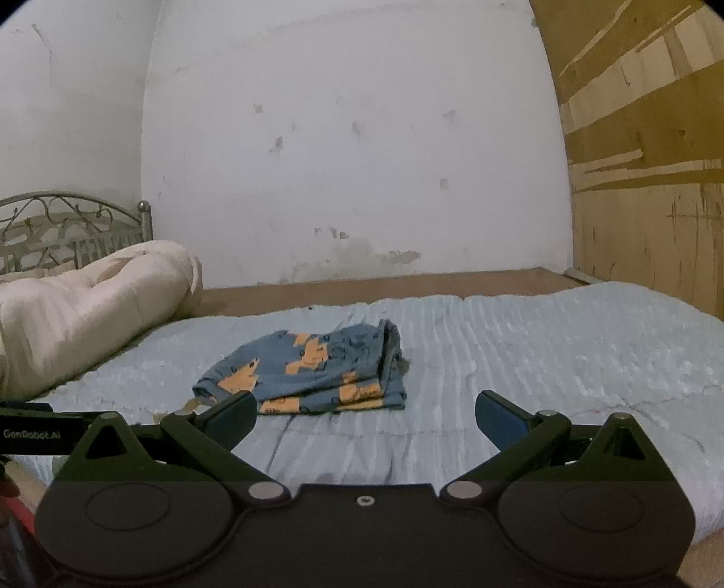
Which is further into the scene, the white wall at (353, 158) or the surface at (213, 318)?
the white wall at (353, 158)

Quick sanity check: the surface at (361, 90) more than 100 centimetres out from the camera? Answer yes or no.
yes

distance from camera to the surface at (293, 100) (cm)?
143.8 centimetres

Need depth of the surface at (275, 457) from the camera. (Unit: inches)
9.7 inches

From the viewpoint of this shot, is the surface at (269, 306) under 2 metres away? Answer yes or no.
yes

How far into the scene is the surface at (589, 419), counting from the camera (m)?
0.230 metres

